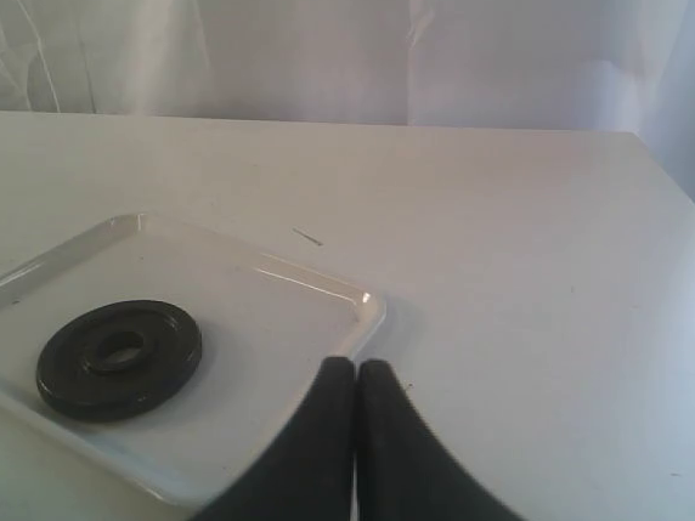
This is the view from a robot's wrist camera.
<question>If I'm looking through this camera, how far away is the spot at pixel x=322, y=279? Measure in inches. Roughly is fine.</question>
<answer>It's about 18 inches away.</answer>
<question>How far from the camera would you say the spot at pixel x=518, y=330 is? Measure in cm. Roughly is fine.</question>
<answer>I'd say 41 centimeters.</answer>
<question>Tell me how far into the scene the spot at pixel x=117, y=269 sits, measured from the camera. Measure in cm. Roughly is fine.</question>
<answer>Close to 47 centimeters.</answer>
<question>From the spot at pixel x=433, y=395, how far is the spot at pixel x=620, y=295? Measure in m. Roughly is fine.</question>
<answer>About 0.17 meters, straight-line.</answer>
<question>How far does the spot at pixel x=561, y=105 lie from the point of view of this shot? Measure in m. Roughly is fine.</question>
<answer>I'd estimate 0.69 meters.</answer>
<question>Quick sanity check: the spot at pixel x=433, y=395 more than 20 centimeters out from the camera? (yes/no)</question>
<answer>yes</answer>
